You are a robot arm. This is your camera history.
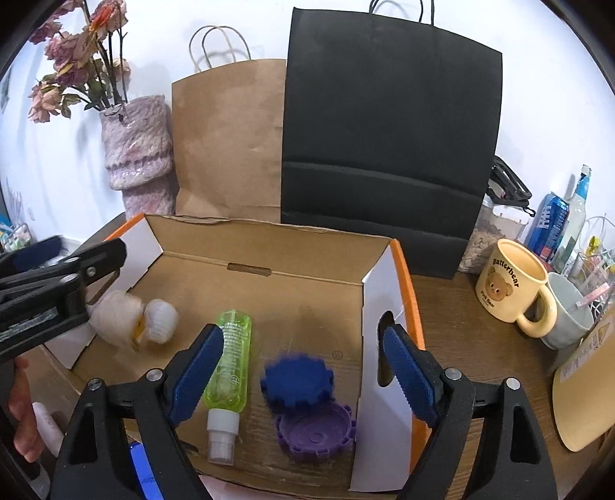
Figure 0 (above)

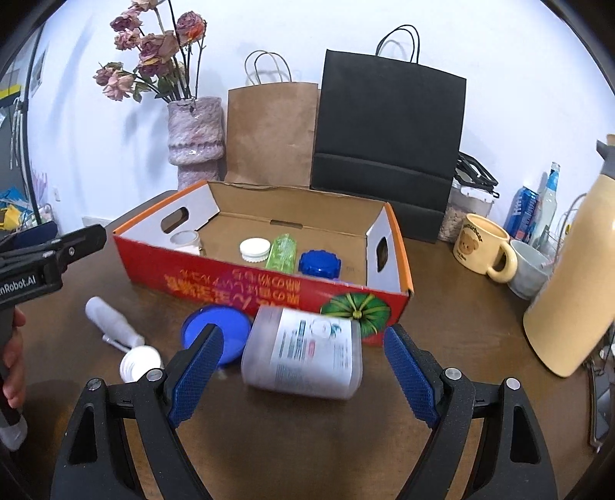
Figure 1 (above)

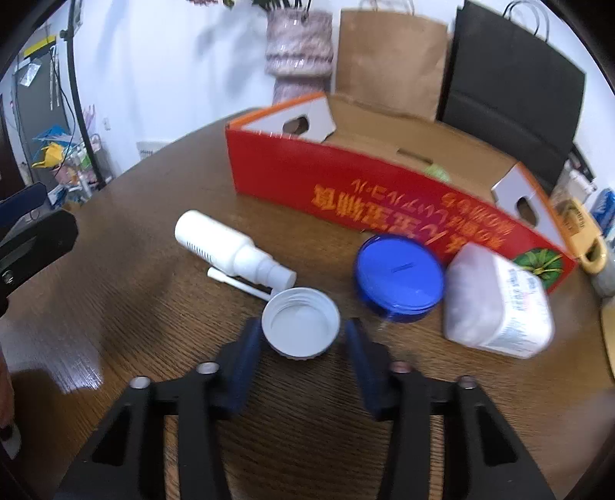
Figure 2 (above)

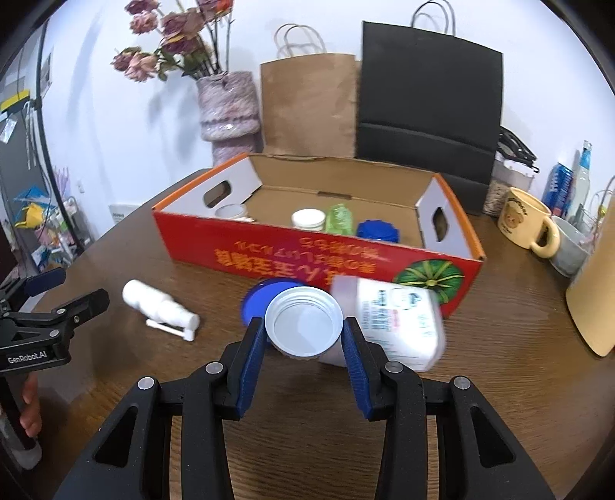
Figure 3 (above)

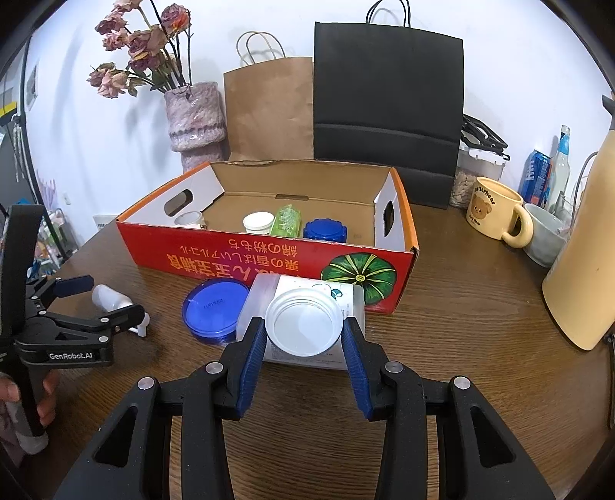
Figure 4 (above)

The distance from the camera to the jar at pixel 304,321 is 4.6 inches.
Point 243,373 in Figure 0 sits 6.1 inches from the camera.
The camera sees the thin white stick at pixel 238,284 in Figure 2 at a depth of 5.7 inches.
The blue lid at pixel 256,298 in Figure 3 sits 7.7 inches from the camera.
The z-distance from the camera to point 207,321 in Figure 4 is 7.1 inches.
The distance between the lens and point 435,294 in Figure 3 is 6.3 inches.
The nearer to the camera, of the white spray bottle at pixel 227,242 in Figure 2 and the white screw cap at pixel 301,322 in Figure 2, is the white screw cap.
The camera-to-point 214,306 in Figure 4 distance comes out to 7.5 inches.
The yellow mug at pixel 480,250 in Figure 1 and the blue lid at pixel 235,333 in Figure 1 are 14.9 inches apart.
